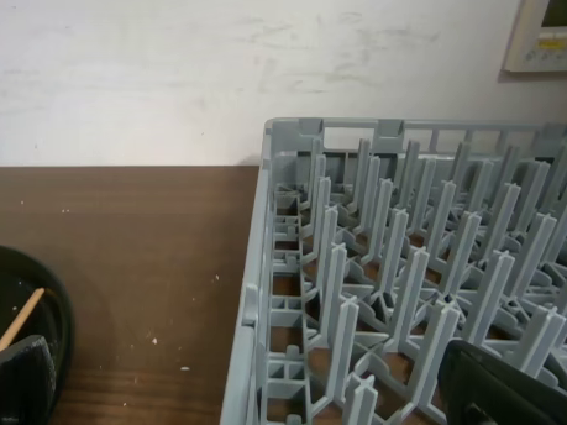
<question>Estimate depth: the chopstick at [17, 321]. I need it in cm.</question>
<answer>Approx. 31.1 cm.</answer>
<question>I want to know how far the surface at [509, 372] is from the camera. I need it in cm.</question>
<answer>Approx. 8.0 cm.</answer>
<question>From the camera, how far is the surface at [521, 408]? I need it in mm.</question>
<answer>Approx. 73 mm.</answer>
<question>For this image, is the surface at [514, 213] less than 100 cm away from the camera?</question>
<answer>Yes.</answer>
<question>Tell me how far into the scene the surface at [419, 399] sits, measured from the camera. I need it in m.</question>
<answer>Approx. 0.260 m.</answer>
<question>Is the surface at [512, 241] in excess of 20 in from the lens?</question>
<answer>No.</answer>
